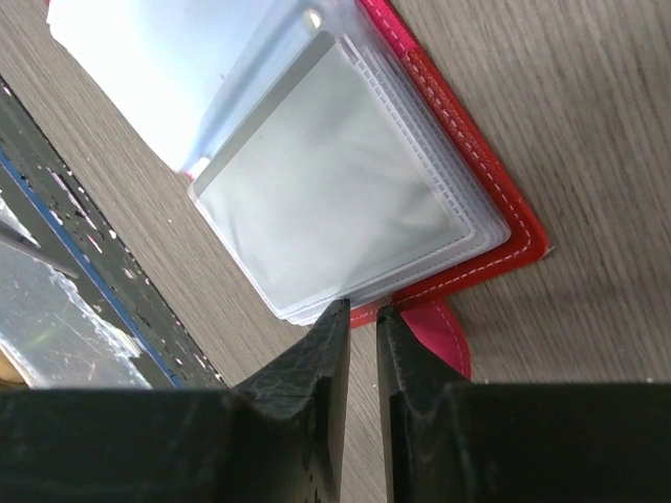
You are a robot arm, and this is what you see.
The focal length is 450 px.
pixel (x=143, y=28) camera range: 0.138 meters
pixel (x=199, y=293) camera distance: 0.232 meters
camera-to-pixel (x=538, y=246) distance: 0.105 meters
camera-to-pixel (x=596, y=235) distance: 0.100 meters
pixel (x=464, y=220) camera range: 0.099 meters
